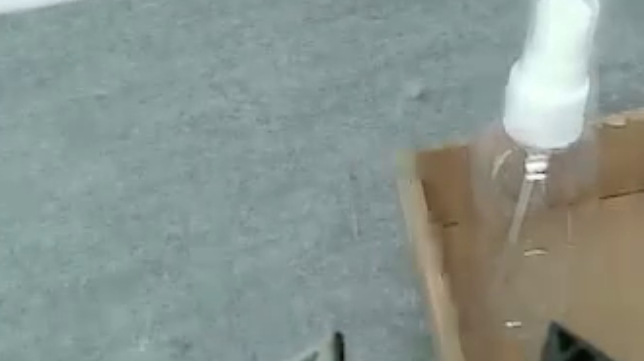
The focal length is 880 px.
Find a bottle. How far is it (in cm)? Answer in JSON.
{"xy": [535, 160], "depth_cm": 26.5}
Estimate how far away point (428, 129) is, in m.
0.414
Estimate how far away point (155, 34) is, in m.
0.457
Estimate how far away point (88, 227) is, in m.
0.385
